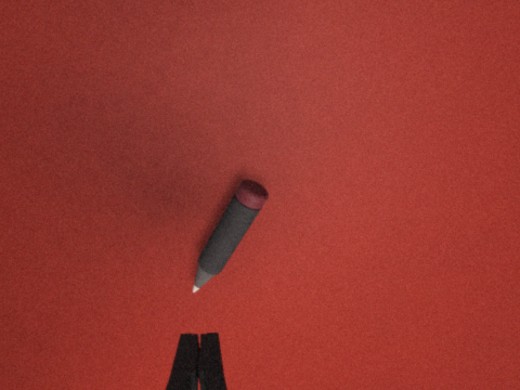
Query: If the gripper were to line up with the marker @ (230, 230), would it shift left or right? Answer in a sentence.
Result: With the gripper as reference, the marker @ (230, 230) sits to the right.
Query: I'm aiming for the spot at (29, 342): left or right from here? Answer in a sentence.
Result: To grasp the spot at (29, 342), the jaws have to slide left.
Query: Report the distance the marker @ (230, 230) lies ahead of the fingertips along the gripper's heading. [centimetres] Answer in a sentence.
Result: Ignoring sideways offset, the marker @ (230, 230) is ahead of the fingertips along the gripper's pointing direction by 5.5 cm.
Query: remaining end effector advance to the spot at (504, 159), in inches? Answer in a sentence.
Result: Moving straight along its axis, the tool tip reaches the level of the spot at (504, 159) after 2.8 in.
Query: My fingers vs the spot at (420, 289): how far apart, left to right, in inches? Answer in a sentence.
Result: The left/right gap between the gripper fingers and the spot at (420, 289) measures 6.1 in right.
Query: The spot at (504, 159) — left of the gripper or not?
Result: no
